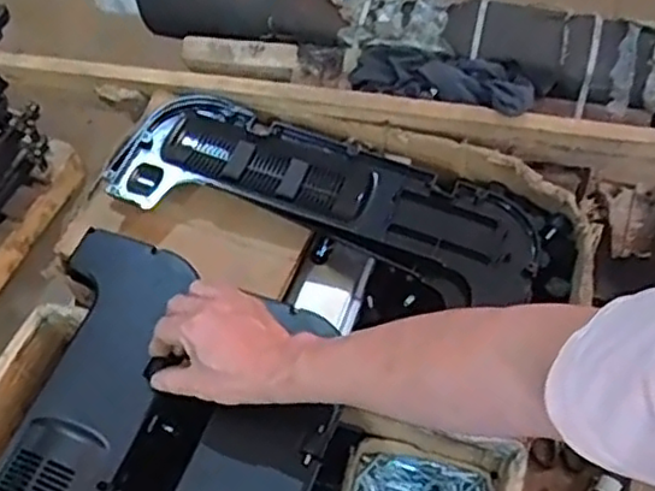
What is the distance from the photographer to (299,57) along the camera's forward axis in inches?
41.15

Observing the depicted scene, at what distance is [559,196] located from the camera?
89.2 cm

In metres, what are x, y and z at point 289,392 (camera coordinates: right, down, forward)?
(-0.032, 0.124, 0.646)

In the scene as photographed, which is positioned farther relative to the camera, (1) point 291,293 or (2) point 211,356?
(1) point 291,293

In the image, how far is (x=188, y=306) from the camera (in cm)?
71.3

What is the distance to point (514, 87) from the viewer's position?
0.930 m

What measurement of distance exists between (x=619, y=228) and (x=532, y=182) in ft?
0.794

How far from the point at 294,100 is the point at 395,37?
15.8 cm

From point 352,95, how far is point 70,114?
1.251m

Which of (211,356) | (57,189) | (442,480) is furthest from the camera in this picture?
(57,189)

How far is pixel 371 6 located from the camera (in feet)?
3.366

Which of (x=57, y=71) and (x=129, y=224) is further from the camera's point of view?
(x=57, y=71)

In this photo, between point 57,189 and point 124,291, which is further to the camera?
point 57,189

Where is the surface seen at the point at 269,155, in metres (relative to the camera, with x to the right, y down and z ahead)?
(-0.071, -0.110, 0.933)

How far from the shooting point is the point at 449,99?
93.1 cm

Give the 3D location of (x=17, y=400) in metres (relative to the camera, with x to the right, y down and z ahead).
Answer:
(-0.320, 0.159, 0.793)

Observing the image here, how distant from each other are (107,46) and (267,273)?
1420 mm

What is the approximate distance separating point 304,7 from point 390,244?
375 millimetres

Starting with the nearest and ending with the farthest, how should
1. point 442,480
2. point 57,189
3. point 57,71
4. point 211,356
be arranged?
point 211,356, point 442,480, point 57,71, point 57,189

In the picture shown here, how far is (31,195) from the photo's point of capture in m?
1.871

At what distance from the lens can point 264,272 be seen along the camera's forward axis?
2.954ft

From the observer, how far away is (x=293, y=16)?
40.53 inches

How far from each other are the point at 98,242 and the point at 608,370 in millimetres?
628
